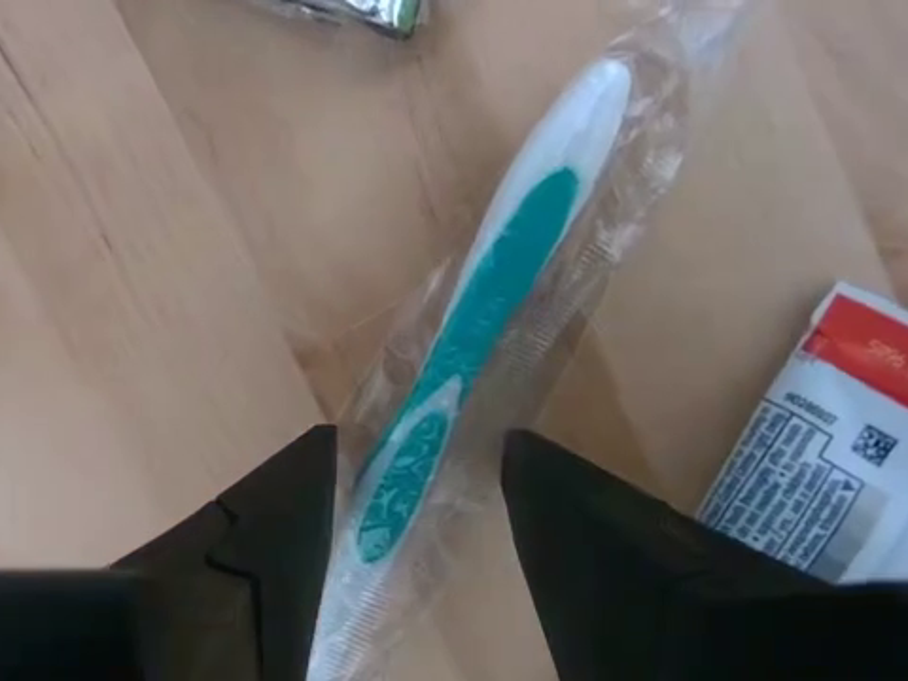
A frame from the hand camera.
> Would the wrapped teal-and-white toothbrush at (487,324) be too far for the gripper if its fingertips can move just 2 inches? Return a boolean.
False
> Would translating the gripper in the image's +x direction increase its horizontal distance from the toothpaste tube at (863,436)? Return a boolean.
False
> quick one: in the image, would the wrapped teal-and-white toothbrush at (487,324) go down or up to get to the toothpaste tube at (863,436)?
down
